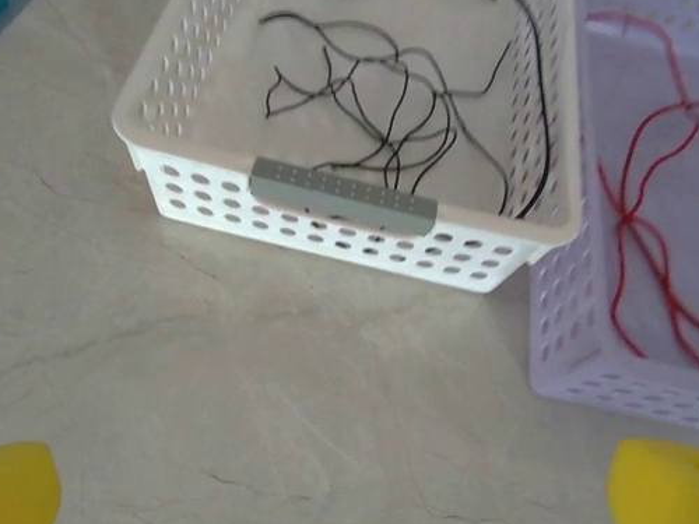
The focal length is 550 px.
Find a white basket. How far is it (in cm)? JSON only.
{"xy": [188, 115], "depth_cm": 31.7}
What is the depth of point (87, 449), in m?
0.246
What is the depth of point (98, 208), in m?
0.302
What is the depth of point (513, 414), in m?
0.280
